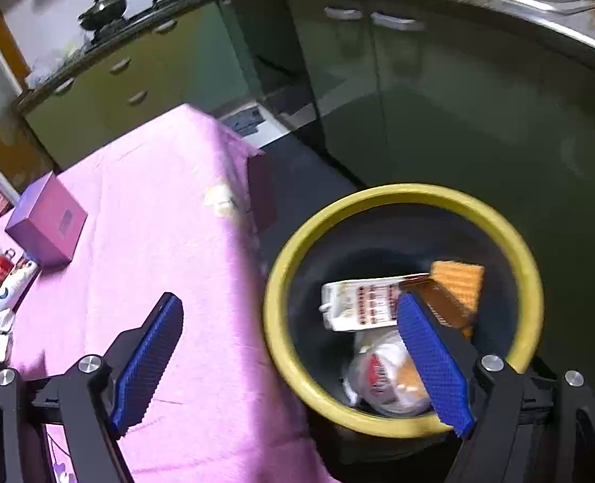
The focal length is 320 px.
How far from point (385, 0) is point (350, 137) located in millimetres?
561

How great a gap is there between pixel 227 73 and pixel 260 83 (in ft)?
0.903

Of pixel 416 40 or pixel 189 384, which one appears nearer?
pixel 189 384

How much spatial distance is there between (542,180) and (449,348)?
504mm

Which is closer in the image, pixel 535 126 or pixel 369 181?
pixel 535 126

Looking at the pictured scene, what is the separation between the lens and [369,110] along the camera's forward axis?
813 mm

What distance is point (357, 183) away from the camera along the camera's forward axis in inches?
49.73

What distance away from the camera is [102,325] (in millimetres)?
237

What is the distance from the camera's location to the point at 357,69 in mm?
734

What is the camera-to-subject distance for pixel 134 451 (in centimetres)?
16.5

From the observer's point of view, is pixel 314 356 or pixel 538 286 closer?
pixel 538 286

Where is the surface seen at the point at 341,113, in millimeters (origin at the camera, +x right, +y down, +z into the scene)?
(145, -407, 977)

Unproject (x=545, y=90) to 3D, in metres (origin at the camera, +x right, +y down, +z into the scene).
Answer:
(0.350, -0.200, 0.316)

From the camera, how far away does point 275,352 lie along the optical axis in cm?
24.1

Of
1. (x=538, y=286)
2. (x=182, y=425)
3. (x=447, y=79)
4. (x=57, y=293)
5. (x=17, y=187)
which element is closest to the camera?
(x=182, y=425)

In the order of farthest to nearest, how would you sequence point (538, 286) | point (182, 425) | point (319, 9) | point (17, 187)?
point (17, 187)
point (319, 9)
point (538, 286)
point (182, 425)

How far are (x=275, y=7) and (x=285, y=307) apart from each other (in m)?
1.044

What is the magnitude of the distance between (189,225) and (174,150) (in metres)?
0.131

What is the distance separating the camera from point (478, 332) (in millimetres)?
268

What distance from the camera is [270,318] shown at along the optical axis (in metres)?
0.259

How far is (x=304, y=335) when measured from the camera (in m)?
0.291

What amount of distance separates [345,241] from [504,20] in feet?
1.258

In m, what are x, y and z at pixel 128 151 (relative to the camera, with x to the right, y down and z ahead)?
(-0.229, -0.119, 0.384)
